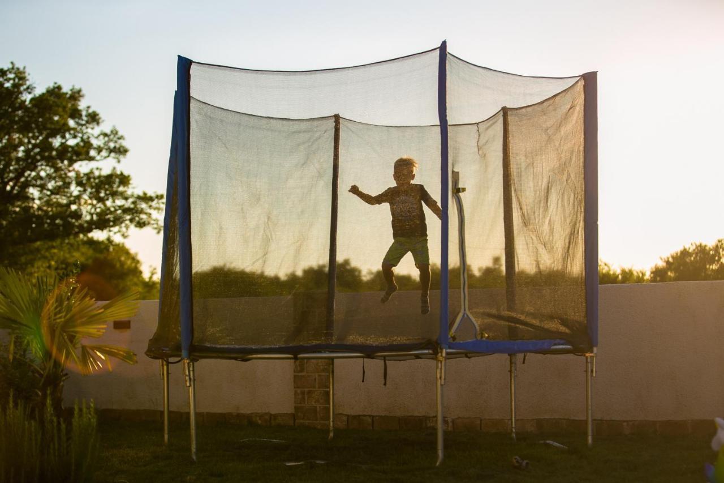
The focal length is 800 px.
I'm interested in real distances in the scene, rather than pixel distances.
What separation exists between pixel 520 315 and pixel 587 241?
759 mm

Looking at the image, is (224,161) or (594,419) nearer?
(224,161)

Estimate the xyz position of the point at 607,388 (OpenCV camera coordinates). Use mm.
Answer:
(2115, 1266, 6910)

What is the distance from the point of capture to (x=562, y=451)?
19.2 feet

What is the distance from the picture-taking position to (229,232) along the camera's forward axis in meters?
5.49

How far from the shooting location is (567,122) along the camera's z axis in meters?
5.75

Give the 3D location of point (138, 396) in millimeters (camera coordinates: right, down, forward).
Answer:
(-2514, 1746, 9047)

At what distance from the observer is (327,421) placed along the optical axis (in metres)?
7.88

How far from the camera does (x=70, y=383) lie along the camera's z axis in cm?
946

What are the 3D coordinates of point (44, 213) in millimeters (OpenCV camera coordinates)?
(-9814, -874, 24812)

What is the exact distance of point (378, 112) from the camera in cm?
544

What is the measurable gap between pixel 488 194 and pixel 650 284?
2.24 metres

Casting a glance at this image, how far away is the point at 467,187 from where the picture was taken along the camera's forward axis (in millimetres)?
5289

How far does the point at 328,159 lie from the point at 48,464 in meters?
2.68

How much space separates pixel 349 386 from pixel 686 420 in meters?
3.06

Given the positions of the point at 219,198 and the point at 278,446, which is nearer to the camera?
the point at 219,198

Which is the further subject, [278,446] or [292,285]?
[278,446]

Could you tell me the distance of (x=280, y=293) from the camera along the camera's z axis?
17.9ft

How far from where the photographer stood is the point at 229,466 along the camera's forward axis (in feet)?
17.7

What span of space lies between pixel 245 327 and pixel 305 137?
139 cm

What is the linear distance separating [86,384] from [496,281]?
595 centimetres
